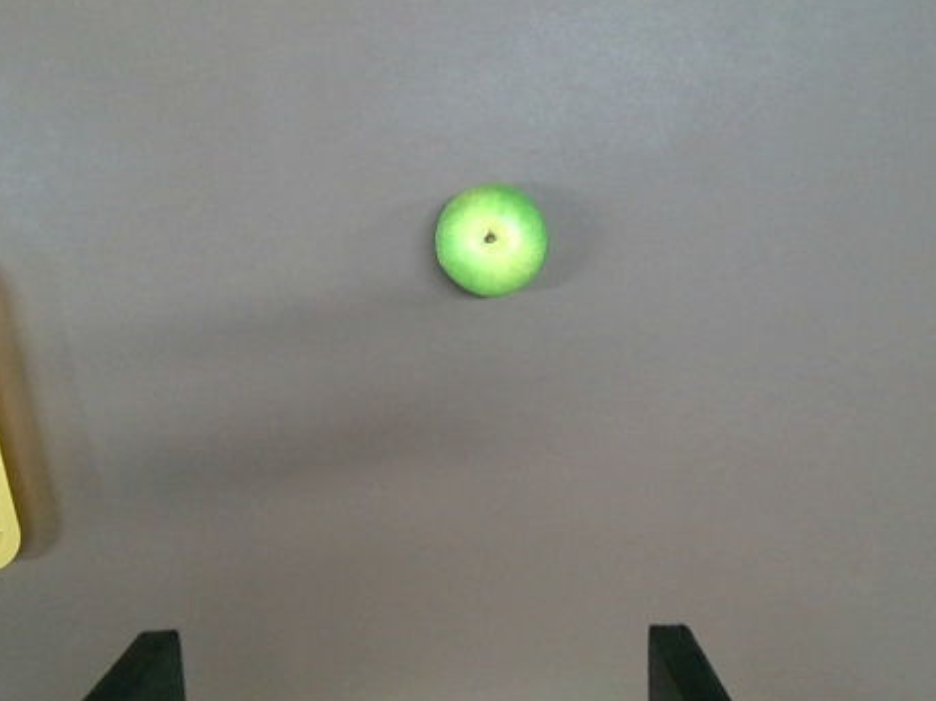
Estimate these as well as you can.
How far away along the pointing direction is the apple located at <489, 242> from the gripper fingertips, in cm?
Still 39.4 cm.
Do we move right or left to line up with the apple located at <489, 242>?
Right, that's it.
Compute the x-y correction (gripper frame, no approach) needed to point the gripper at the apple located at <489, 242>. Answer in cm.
Shift 2.9 cm right and 9.2 cm up.
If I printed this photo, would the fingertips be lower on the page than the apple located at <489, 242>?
Yes.
